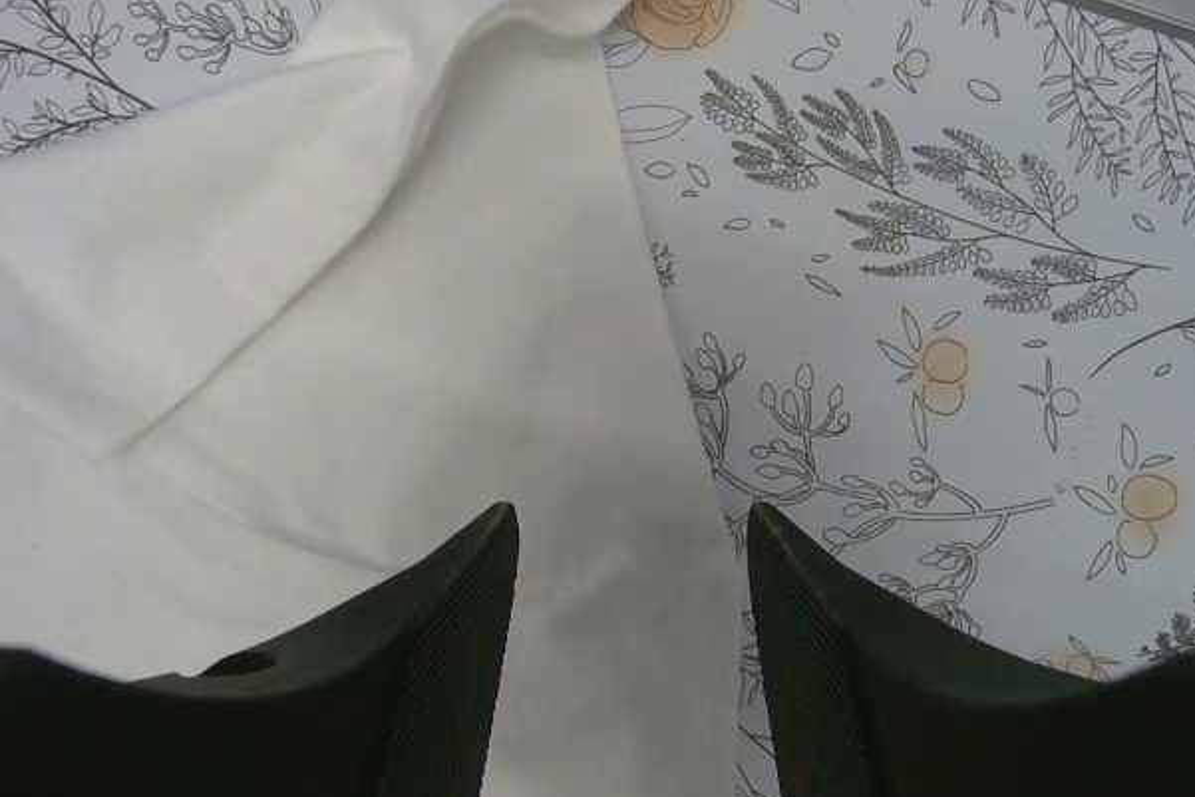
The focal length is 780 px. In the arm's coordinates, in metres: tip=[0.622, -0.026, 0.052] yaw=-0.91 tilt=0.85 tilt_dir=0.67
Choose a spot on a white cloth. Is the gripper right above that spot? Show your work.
White cloth: pixel (333, 307)
Where the gripper would land: (632, 498)
Gap right in the picture ≈ -0.070 m
Gap up in the picture ≈ 0.044 m
Picture right, in the arm's axes = (cos(yaw), sin(yaw)) = (cos(-0.91), sin(-0.91)) = (0.614, -0.790)
Picture up, in the arm's axes = (-sin(yaw), cos(yaw)) = (0.790, 0.614)
Move = gap right × picture right + gap up × picture up = -0.070 × (0.614, -0.790) + 0.044 × (0.790, 0.614) = (-0.008, 0.082) m
New position = tip + move = (0.622, -0.026) + (-0.008, 0.082) = (0.614, 0.056) m
Length of the move = √((-0.008)² + 0.082²) = 0.082 m
Lined up (within 0.02 m)? 0.082 ≥ 0.02, so no
